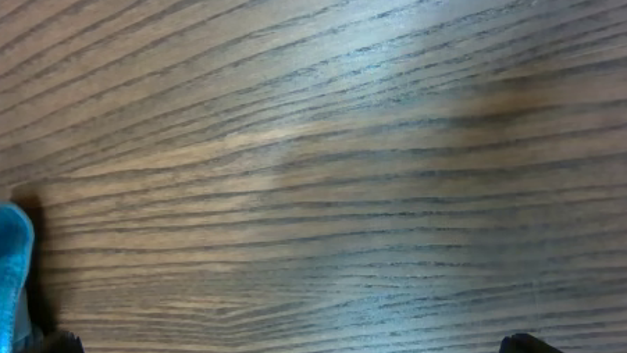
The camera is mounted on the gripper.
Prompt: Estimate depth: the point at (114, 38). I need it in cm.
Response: Maybe 17cm.

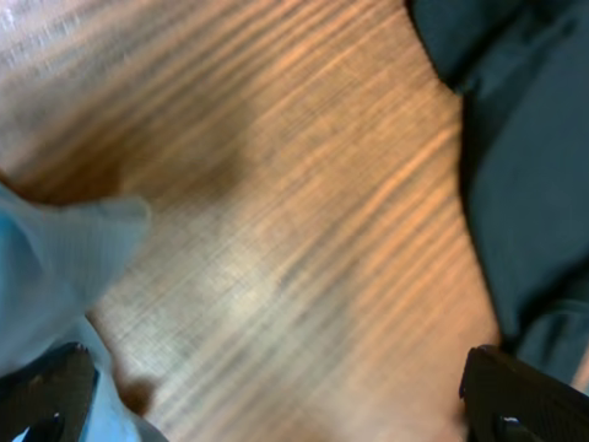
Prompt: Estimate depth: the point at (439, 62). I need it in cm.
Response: Maybe 15cm.

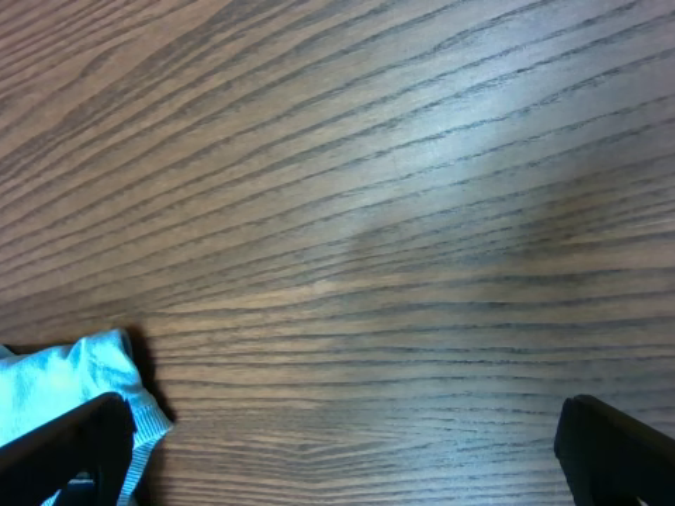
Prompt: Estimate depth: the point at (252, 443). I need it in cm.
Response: Maybe 22cm.

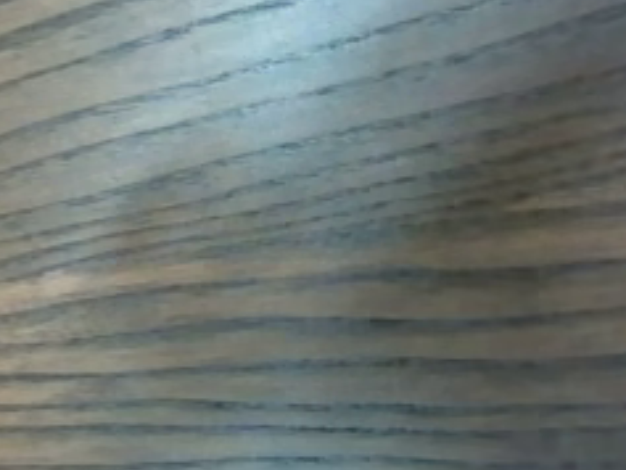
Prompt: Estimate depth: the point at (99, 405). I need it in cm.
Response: Maybe 18cm.

